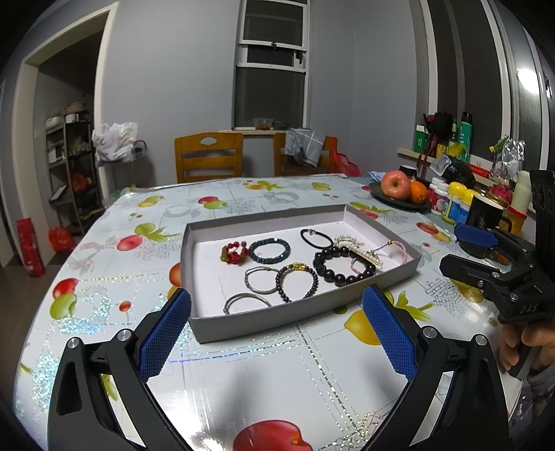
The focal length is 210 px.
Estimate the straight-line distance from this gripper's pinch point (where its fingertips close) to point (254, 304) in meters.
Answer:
0.10

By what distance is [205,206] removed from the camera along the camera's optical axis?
18.48 inches

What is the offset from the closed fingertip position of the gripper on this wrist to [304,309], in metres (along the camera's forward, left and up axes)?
(0.061, -0.025, -0.041)

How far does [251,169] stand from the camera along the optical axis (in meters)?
1.42

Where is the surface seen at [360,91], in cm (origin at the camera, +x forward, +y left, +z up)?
(124.2, -60.8, 101.5)

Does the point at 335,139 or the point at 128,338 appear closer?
the point at 128,338

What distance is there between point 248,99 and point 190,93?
0.40m

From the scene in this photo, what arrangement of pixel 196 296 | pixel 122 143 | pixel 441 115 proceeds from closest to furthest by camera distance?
pixel 196 296 → pixel 441 115 → pixel 122 143

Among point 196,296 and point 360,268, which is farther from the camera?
point 360,268

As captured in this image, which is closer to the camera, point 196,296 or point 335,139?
point 196,296

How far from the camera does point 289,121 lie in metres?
1.42

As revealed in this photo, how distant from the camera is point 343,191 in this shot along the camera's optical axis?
61.5 centimetres

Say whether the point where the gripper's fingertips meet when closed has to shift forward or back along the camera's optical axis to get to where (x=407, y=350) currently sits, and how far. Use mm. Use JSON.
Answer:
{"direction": "back", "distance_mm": 69}

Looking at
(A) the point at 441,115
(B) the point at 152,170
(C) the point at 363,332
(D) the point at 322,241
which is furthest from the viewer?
(B) the point at 152,170

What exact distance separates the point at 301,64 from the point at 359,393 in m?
1.75

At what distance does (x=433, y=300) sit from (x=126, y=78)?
5.611 feet

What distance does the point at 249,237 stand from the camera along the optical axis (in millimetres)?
348

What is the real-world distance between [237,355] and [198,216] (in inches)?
12.46

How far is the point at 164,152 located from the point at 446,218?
1.47 metres

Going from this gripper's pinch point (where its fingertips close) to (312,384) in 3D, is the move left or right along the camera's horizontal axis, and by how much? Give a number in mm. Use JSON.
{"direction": "right", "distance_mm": 28}

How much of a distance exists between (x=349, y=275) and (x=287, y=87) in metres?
1.49

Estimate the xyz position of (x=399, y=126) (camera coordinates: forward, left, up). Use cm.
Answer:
(100.8, -71.7, 60.6)

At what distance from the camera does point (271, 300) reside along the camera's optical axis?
8.88 inches

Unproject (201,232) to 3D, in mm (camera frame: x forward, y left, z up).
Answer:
(322, 120, -5)

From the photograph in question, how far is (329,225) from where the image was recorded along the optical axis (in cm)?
39.5

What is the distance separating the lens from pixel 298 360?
162mm

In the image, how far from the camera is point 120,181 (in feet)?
3.78
